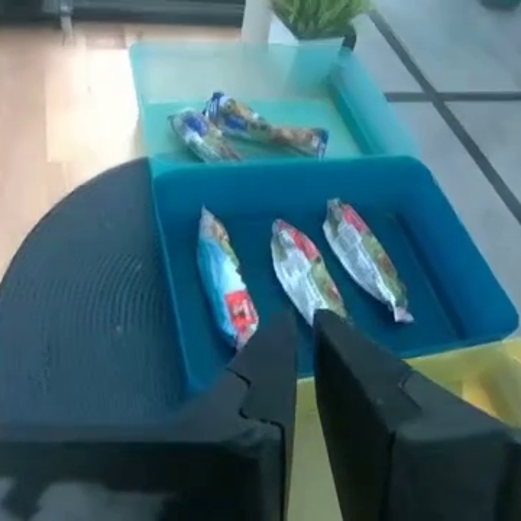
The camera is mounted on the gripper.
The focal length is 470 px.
Q1. Project the fingertip-to-wrapper at (x=366, y=262) vector onto the approach axis: how long is it?
A1. 11.7 in.

Q2. How far apart sideways are the gripper tips and the wrapper at (x=366, y=262), and in what direction?
A2. Right 3.4 in.

Q3. Along the gripper's pointing direction, would the blue tray at (x=463, y=310) lie beyond a 7 in advance? Write 1 for yes and 0 for no.
A3. 1

